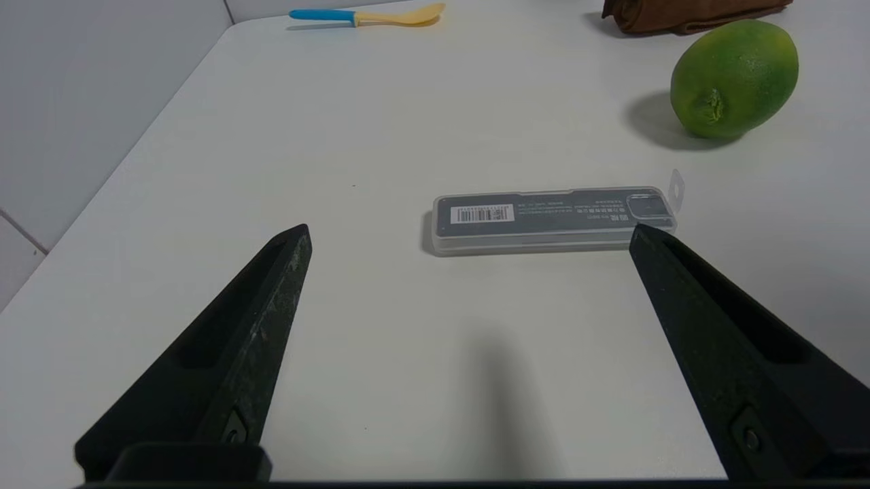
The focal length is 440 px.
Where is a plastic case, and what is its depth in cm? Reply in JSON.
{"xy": [553, 219], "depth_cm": 22.9}
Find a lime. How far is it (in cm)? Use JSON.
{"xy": [733, 77], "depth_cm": 24.5}
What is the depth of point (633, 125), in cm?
30.5
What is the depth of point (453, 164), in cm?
29.5
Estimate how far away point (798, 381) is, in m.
0.069
